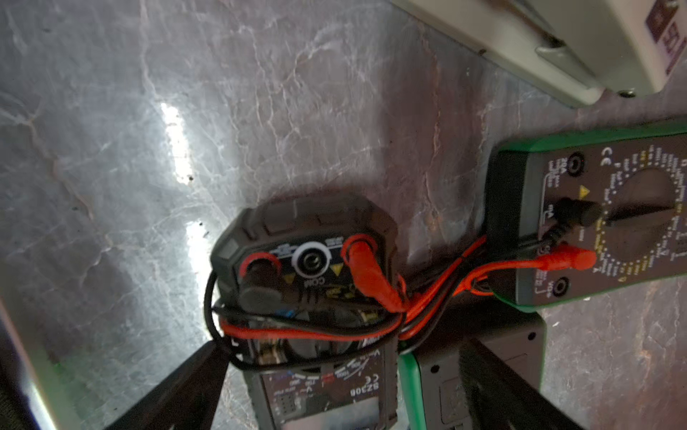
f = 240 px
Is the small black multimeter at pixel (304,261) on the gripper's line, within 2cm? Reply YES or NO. NO
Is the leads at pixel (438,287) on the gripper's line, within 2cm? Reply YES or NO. NO
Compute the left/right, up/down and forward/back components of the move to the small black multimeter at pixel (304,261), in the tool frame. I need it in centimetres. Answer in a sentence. The TCP reaches the small black multimeter at pixel (304,261) after a tool-frame translation of 1.4cm left, 3.2cm up and 1.1cm forward.
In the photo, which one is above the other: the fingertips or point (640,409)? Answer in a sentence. The fingertips appear above point (640,409) in the photo.
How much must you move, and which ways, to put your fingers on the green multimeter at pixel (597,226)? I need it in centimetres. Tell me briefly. 12.2cm right, 3.1cm up and 3.7cm forward in the gripper frame.
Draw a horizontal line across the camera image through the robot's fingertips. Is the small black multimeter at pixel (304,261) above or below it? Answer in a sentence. The small black multimeter at pixel (304,261) appears above the robot's fingertips in the camera image.
